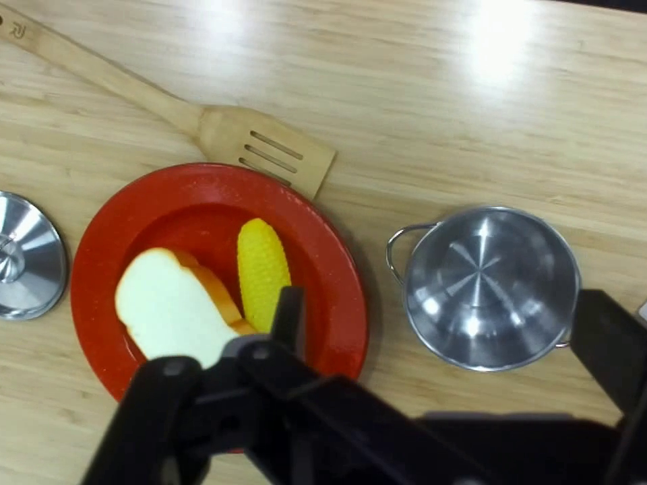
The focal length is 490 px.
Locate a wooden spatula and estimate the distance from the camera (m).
column 243, row 131, 0.389 m
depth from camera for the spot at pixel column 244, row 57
It's about 0.381 m away.
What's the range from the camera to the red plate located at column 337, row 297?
The red plate located at column 337, row 297 sits about 0.406 m away.
